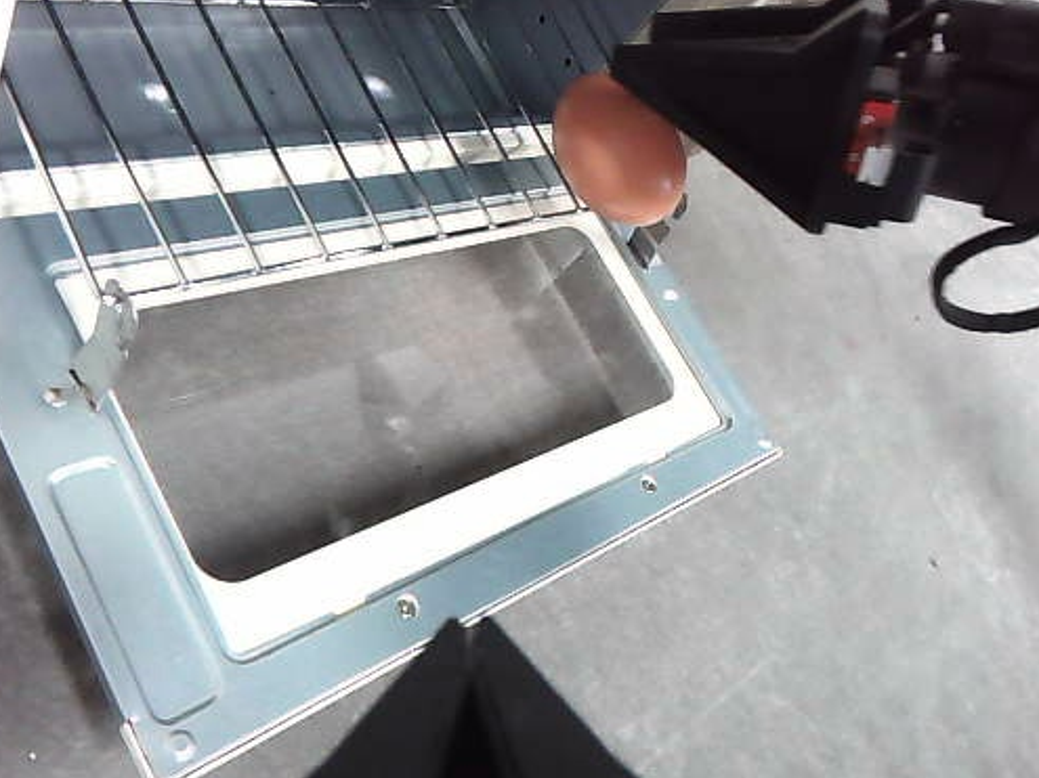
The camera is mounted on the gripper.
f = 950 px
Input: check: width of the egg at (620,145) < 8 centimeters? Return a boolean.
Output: True
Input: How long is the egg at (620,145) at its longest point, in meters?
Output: Roughly 0.056 meters.
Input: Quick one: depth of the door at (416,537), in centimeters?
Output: Roughly 30.2 centimeters.
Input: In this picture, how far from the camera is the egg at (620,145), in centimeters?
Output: Roughly 31.7 centimeters.
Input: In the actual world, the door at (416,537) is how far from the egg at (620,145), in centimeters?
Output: Roughly 14.6 centimeters.
